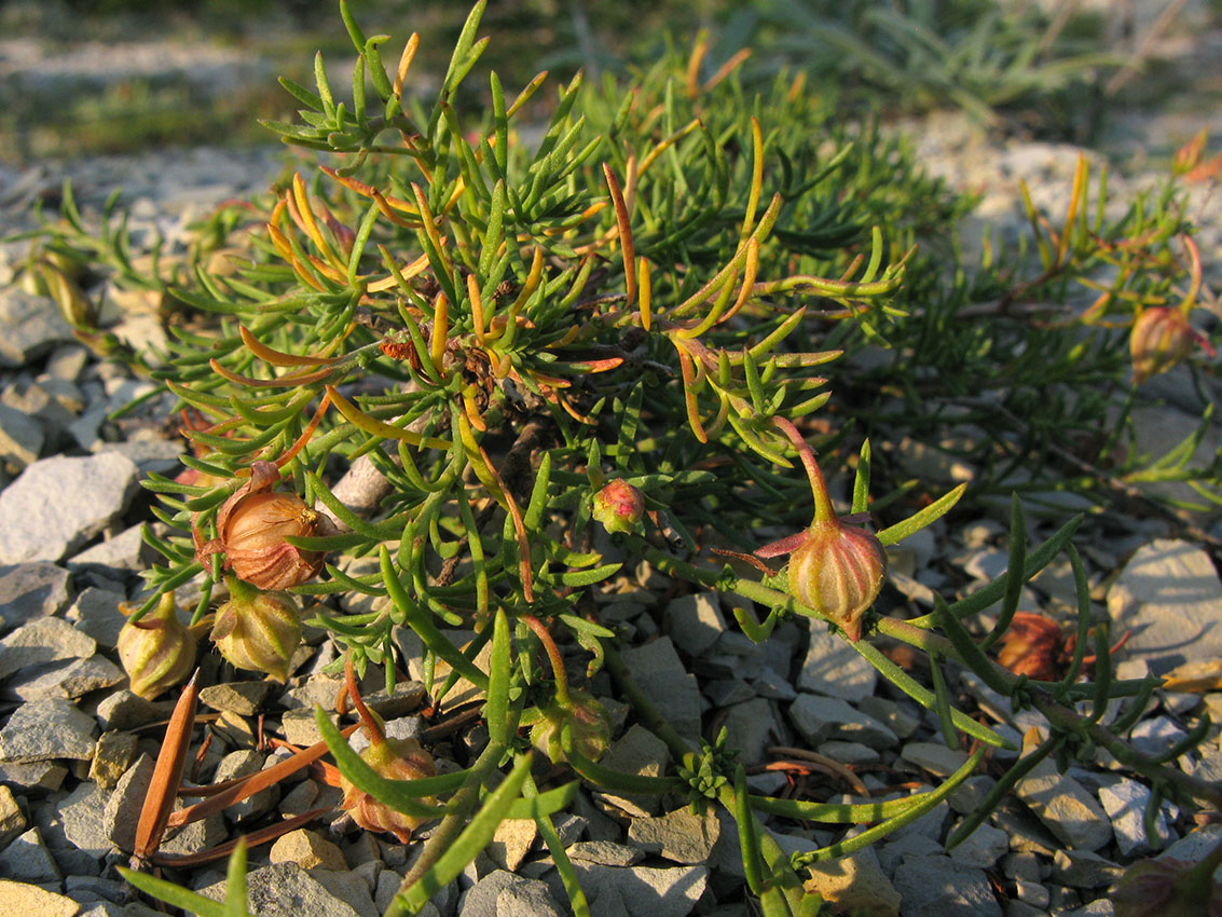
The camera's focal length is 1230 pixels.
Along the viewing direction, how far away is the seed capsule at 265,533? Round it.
8 centimetres.
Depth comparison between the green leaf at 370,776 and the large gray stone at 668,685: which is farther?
The large gray stone.
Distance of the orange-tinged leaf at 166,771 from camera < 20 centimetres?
Yes.
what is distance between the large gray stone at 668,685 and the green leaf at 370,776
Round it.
4 centimetres.
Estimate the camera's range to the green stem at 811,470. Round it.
7 centimetres.
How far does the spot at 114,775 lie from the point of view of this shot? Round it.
9 centimetres.
